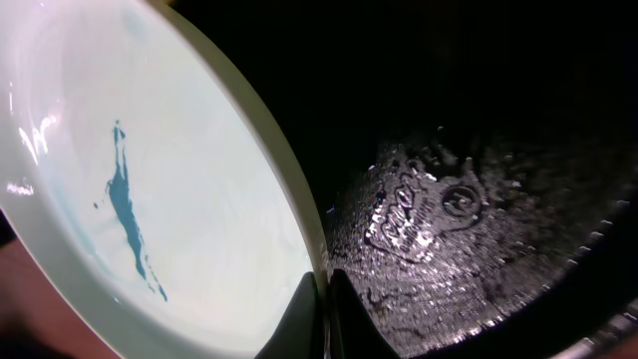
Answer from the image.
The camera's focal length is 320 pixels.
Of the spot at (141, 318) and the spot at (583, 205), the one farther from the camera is the spot at (141, 318).
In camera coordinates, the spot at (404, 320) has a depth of 15.4cm.
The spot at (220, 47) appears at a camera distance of 13.3cm.
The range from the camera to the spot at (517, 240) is 12.1cm.
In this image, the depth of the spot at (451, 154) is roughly 11.8cm.
